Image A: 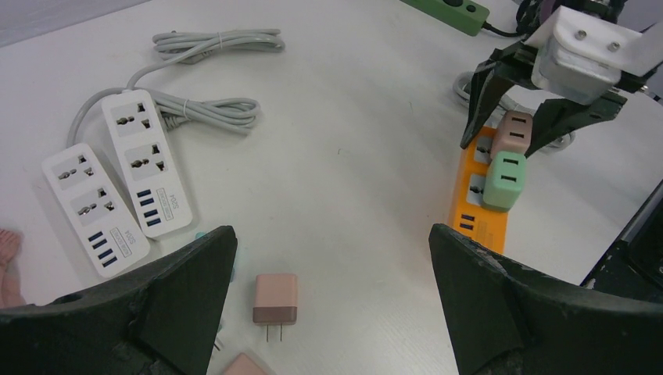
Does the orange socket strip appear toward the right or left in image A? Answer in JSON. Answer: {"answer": "right"}
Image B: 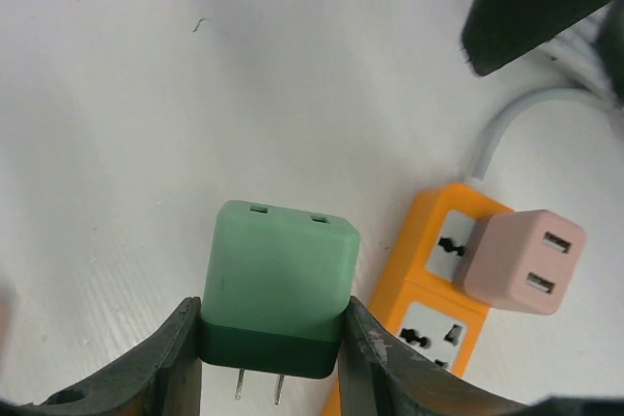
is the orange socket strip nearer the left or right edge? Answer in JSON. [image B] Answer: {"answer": "right"}
